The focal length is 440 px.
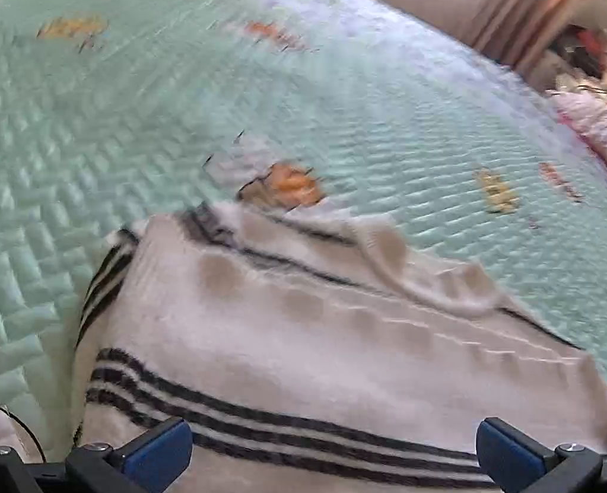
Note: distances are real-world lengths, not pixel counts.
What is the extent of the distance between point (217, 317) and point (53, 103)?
0.885ft

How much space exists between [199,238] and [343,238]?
0.11 meters

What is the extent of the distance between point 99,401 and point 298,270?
0.15m

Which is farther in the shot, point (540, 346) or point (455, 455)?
point (540, 346)

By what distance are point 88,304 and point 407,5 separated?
2.38 metres

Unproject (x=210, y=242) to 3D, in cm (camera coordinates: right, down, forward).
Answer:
(-5.4, -0.3, 25.1)

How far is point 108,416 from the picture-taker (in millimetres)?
149

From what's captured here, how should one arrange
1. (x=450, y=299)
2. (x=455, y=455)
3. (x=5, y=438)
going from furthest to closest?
(x=450, y=299) → (x=455, y=455) → (x=5, y=438)

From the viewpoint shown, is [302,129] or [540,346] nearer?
[540,346]

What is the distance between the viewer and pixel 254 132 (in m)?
0.40

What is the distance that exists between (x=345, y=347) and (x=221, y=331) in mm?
70

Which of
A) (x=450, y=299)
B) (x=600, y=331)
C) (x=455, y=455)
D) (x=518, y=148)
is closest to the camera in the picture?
(x=455, y=455)

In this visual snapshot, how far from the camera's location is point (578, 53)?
194.0 centimetres

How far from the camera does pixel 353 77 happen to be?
0.63 meters

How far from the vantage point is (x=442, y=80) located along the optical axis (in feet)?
2.84

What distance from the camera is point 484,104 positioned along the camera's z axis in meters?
0.88

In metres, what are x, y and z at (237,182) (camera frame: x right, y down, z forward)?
(-0.051, -0.050, 0.340)

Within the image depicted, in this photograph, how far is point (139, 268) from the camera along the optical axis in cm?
20.0

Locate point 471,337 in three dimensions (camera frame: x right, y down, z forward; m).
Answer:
(0.118, 0.062, 0.290)

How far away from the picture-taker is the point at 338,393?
0.20 meters

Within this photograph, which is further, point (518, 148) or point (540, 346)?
point (518, 148)

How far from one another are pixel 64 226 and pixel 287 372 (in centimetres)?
16.8

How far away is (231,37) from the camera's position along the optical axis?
569 millimetres
